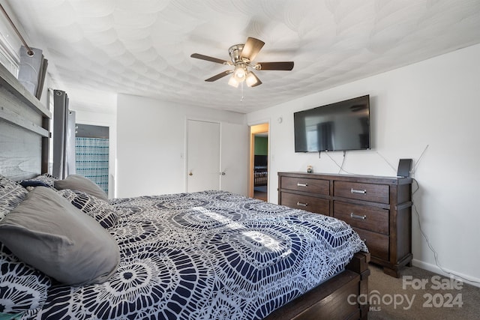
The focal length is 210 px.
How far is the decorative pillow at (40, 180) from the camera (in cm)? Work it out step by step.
Opposite edges: (19, 181), (56, 180)
Physical size ≈ 25.5 cm
Size in pixels = √((56 − 19)² + (181 − 180)²) = 37 px
Distance = focal length × physical size ÷ size in pixels = 210 × 25.5 ÷ 37 = 144.7 cm
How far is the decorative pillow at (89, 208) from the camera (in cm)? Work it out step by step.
Opposite edges: (62, 189), (113, 227)
Physical size ≈ 40.2 cm
Size in pixels = √((113 − 62)² + (227 − 189)²) = 64 px
Distance = focal length × physical size ÷ size in pixels = 210 × 40.2 ÷ 64 = 131.9 cm
